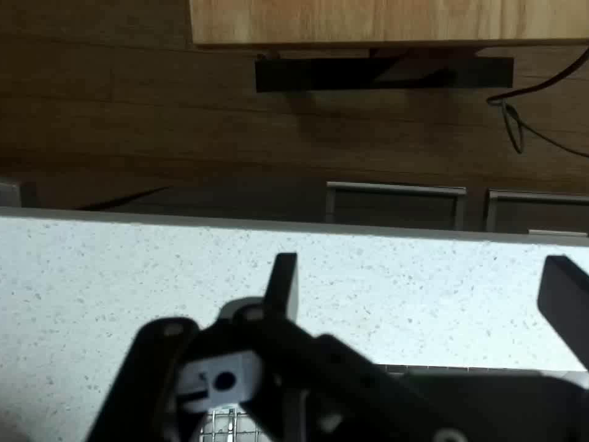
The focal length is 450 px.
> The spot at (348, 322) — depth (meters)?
0.509
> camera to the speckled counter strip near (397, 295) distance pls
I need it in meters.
0.498
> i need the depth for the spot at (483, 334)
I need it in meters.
0.498
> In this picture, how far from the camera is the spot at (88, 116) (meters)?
1.968
